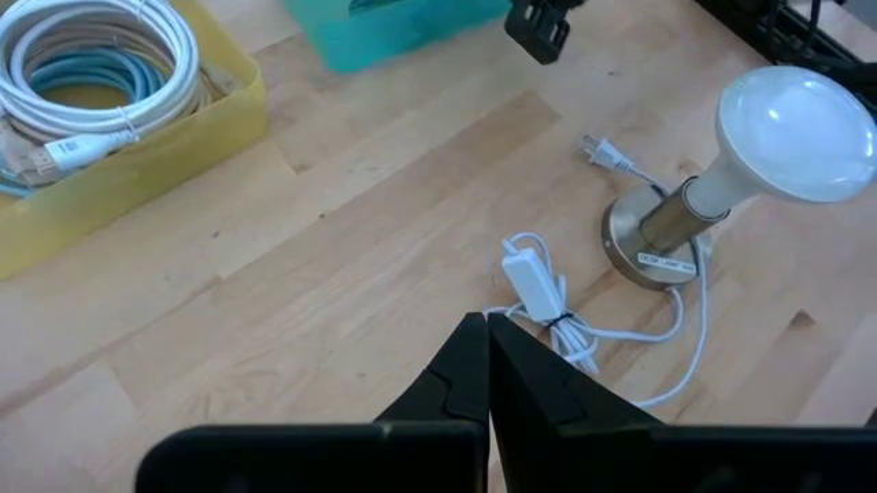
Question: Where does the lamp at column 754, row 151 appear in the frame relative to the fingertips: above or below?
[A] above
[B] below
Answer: A

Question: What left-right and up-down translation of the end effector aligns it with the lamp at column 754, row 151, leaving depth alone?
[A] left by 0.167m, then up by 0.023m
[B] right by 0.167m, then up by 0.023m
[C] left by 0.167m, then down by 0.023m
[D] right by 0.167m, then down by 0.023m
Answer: B

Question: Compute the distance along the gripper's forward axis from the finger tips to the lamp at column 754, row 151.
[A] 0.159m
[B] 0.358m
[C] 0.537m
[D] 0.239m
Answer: A

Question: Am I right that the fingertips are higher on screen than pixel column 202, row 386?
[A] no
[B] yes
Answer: B

